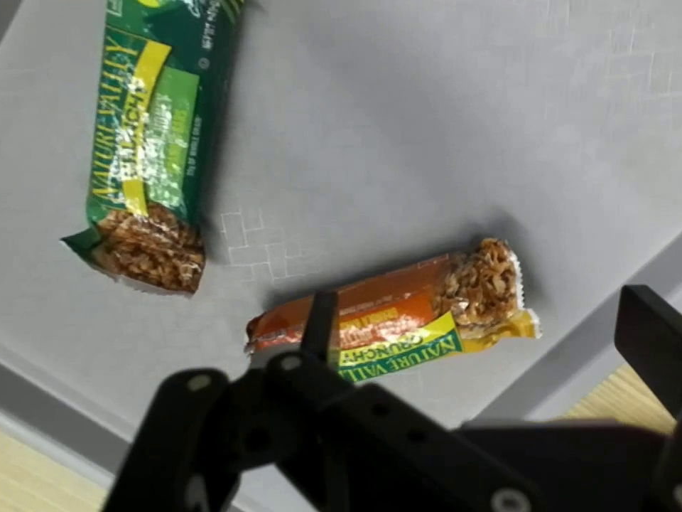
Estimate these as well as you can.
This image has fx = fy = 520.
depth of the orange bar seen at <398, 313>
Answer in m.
The orange bar seen at <398, 313> sits about 0.211 m away.

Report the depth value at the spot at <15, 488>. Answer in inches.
I'd say 12.3 in.

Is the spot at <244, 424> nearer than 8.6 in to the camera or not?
Yes.

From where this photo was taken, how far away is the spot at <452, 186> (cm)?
The camera is 21.9 cm from the spot at <452, 186>.

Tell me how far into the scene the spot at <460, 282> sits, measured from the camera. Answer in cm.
It's roughly 20.7 cm from the lens.

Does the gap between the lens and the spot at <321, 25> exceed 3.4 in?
Yes.

